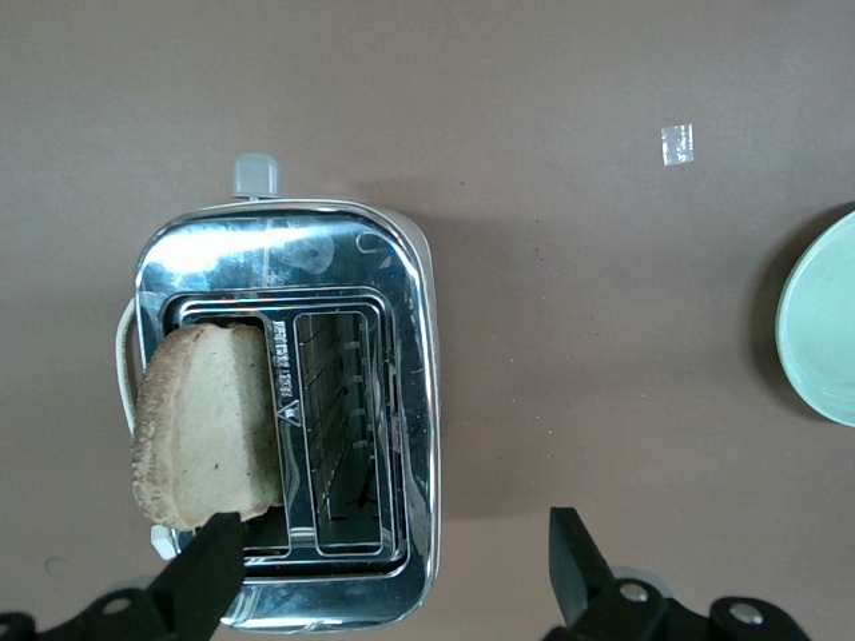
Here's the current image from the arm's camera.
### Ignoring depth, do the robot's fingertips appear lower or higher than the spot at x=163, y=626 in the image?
Higher.

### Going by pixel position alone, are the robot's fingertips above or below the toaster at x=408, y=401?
Below.

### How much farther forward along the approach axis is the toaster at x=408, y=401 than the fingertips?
107 mm.

